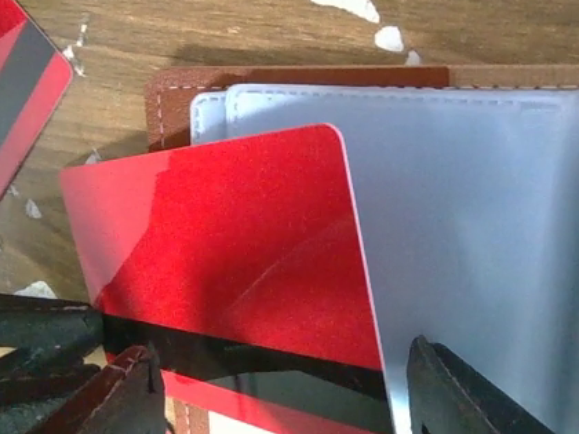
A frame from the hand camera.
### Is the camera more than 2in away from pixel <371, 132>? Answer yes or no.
yes

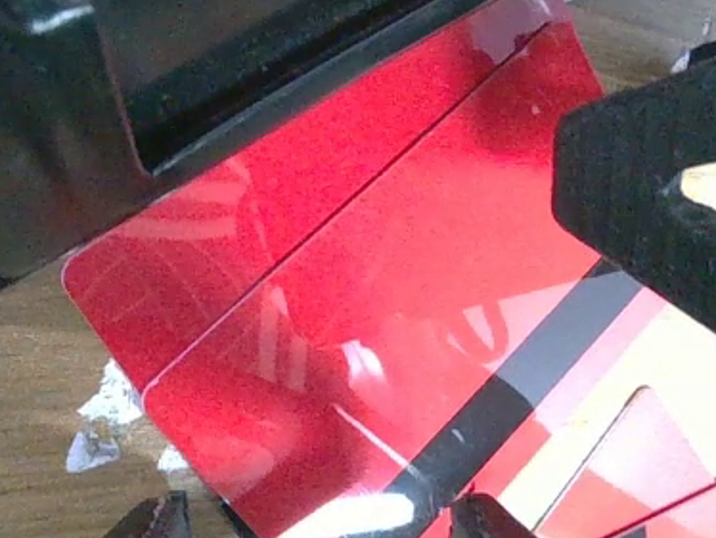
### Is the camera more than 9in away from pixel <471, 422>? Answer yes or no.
no

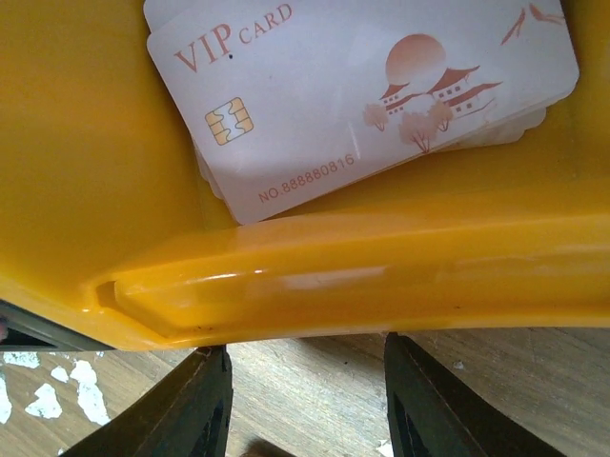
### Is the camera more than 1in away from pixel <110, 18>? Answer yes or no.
yes

